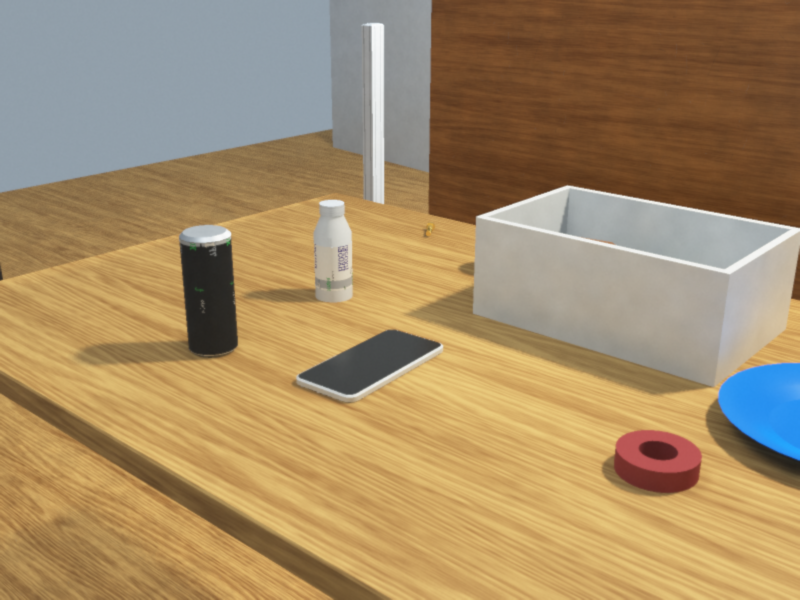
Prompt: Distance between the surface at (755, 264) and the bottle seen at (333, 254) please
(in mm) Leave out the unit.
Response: 478

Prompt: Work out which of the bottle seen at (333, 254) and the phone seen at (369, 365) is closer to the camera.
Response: phone

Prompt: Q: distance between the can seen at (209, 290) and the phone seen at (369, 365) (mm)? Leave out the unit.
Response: 183

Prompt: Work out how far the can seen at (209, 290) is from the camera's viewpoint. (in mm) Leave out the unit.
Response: 946

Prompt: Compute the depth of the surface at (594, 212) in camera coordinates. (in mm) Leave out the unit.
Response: 1171

